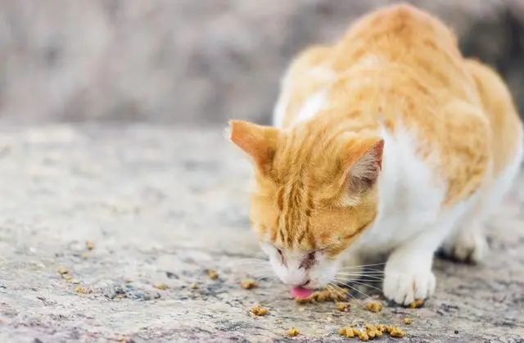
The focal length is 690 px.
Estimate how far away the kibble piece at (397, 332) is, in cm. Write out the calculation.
Opposite edges: (389, 332), (405, 334)
Actual size ≈ 5.1 cm
Apparent size = sqrt((405 - 389)^2 + (334 - 332)^2) = 16 px
Depth = focal length * actual size / apparent size = 690 * 5.1 / 16 = 219.9 cm
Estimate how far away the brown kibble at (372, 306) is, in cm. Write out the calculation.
Opposite edges: (365, 306), (382, 306)
Actual size ≈ 5.7 cm
Apparent size = 382 - 365 = 17 px
Depth = focal length * actual size / apparent size = 690 * 5.7 / 17 = 231.4 cm
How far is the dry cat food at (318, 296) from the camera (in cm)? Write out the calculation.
Opposite edges: (294, 299), (348, 296)
Actual size ≈ 18.7 cm
Apparent size = sqrt((348 - 294)^2 + (299 - 296)^2) = 54 px
Depth = focal length * actual size / apparent size = 690 * 18.7 / 54 = 238.9 cm
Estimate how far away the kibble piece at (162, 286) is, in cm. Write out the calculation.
Opposite edges: (154, 286), (169, 286)
Actual size ≈ 5.2 cm
Apparent size = 169 - 154 = 15 px
Depth = focal length * actual size / apparent size = 690 * 5.2 / 15 = 239.2 cm
